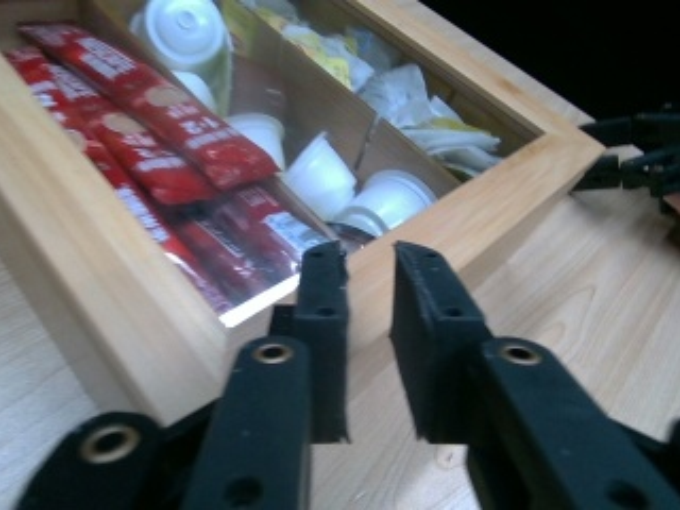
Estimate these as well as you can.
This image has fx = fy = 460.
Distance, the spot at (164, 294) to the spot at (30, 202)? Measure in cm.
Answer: 4.4 centimeters
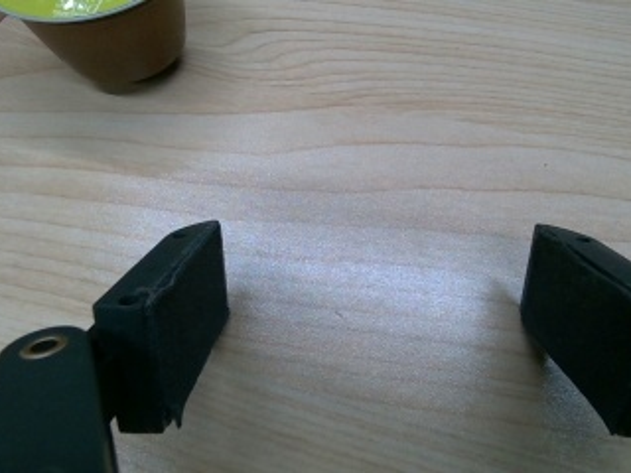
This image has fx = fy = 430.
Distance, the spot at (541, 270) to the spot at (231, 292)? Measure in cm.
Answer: 7.0 centimeters
